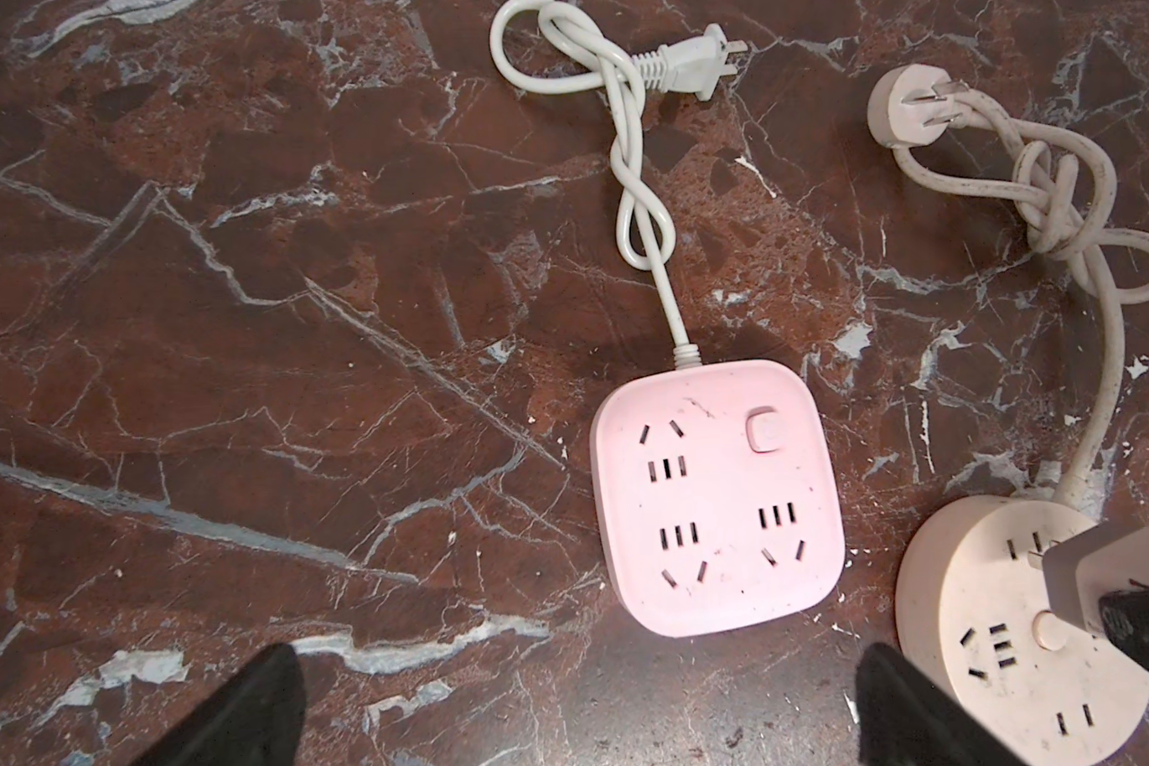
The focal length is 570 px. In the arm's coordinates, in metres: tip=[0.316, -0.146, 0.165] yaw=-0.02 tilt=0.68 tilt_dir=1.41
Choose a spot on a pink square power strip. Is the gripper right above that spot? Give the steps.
Pink square power strip: pixel (712, 467)
Where the gripper would land: (535, 560)
Offset right in the picture ≈ 0.071 m
Offset up in the picture ≈ 0.037 m
Picture right, in the arm's axes = (cos(yaw), sin(yaw)) = (cos(-0.02), sin(-0.02)) = (1.000, -0.020)
Picture up, in the arm's axes = (-sin(yaw), cos(yaw)) = (0.020, 1.000)
Move = offset right × picture right + offset up × picture up = 0.071 × (1.000, -0.020) + 0.037 × (0.020, 1.000) = (0.072, 0.036) m
Goal = tip + move = (0.316, -0.146) + (0.072, 0.036) = (0.388, -0.110) m
Distance to move = √(0.072² + 0.036²) = 0.080 m
Lined up (within 0.02 m)? 0.080 ≥ 0.02, so no
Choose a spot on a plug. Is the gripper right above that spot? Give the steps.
Plug: pixel (913, 111)
Where the gripper would land: (535, 560)
Offset right in the picture ≈ 0.178 m
Offset up in the picture ≈ 0.196 m
Picture right, in the arm's axes = (cos(yaw), sin(yaw)) = (cos(-0.02), sin(-0.02)) = (1.000, -0.020)
Picture up, in the arm's axes = (-sin(yaw), cos(yaw)) = (0.020, 1.000)
Move = offset right × picture right + offset up × picture up = 0.178 × (1.000, -0.020) + 0.196 × (0.020, 1.000) = (0.182, 0.192) m
Goal = tip + move = (0.316, -0.146) + (0.182, 0.192) = (0.498, 0.046) m
Distance to move = √(0.182² + 0.192²) = 0.265 m
Lined up (within 0.02 m)? 0.265 ≥ 0.02, so no
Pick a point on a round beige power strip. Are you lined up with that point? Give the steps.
Round beige power strip: pixel (1042, 680)
Where the gripper would land: (535, 560)
Offset right in the picture ≈ 0.211 m
Offset up in the picture ≈ -0.045 m
Picture right, in the arm's axes = (cos(yaw), sin(yaw)) = (cos(-0.02), sin(-0.02)) = (1.000, -0.020)
Picture up, in the arm's axes = (-sin(yaw), cos(yaw)) = (0.020, 1.000)
Move = offset right × picture right + offset up × picture up = 0.211 × (1.000, -0.020) + (-0.045) × (0.020, 1.000) = (0.210, -0.049) m
Goal = tip + move = (0.316, -0.146) + (0.210, -0.049) = (0.526, -0.195) m
Distance to move = √(0.210² + (-0.049)²) = 0.216 m
Lined up (within 0.02 m)? 0.216 ≥ 0.02, so no
